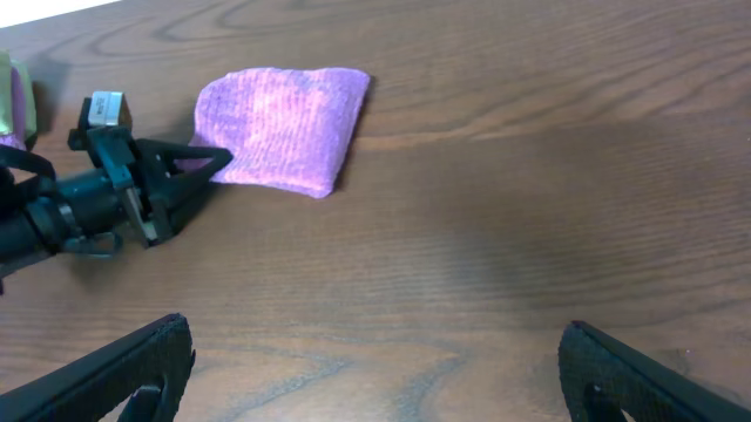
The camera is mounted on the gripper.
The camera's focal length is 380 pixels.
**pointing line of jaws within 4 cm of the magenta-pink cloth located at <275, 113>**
no

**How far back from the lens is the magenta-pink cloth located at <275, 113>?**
36.1 cm

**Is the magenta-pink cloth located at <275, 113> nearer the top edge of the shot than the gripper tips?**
yes

